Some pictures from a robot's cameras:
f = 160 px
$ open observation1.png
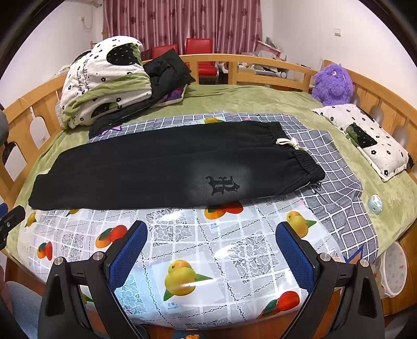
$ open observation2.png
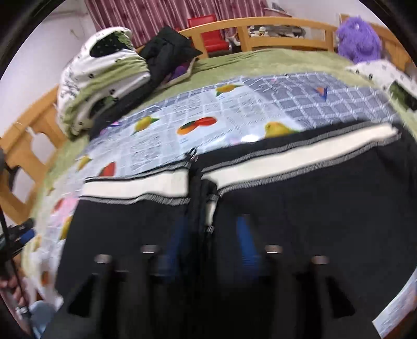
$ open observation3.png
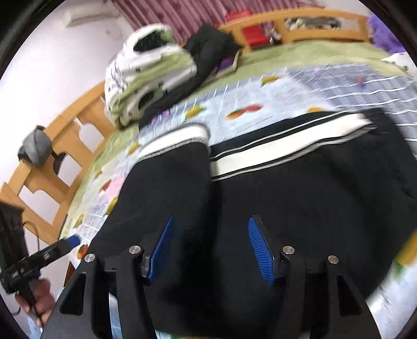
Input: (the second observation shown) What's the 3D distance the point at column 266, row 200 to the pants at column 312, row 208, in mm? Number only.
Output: 54
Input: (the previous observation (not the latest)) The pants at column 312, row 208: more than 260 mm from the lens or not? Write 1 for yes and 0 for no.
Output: 0
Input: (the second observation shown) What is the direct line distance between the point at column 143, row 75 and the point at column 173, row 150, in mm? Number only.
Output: 467
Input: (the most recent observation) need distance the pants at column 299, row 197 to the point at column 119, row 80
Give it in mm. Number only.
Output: 867
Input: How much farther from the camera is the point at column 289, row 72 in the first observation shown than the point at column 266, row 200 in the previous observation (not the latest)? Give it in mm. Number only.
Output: 1441
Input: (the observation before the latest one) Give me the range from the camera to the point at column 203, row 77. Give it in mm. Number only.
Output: 566
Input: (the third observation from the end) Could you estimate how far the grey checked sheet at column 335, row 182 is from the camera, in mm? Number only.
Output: 366
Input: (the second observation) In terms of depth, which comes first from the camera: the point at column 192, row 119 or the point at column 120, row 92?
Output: point at column 192, row 119
